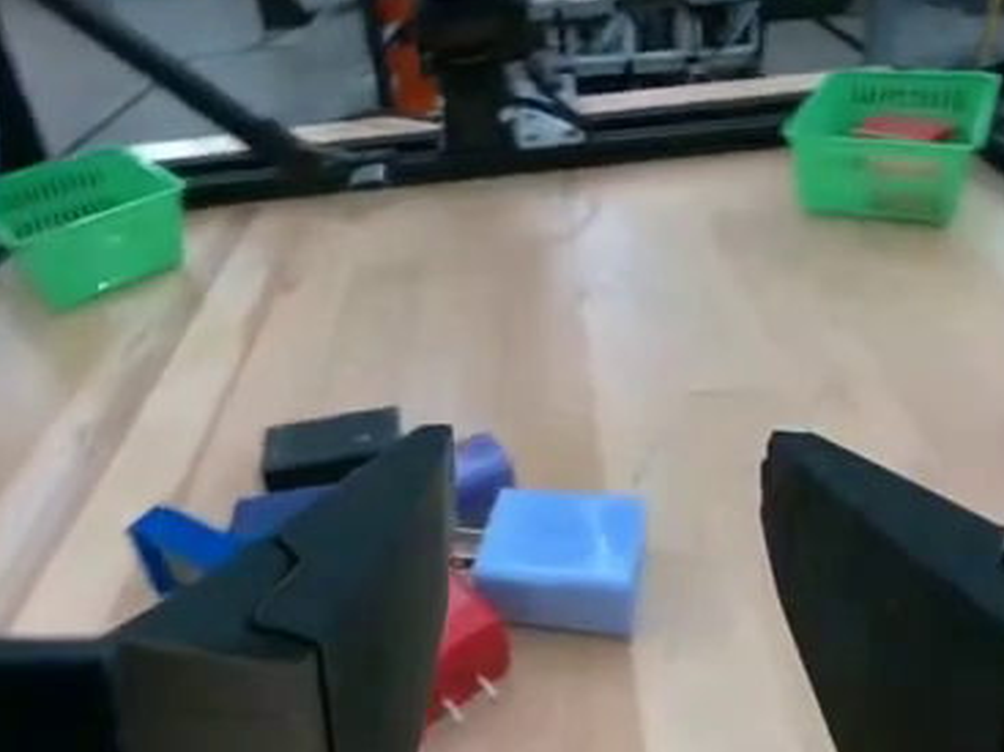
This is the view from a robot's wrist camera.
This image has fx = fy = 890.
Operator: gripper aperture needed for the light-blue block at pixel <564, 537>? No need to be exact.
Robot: 57 millimetres.
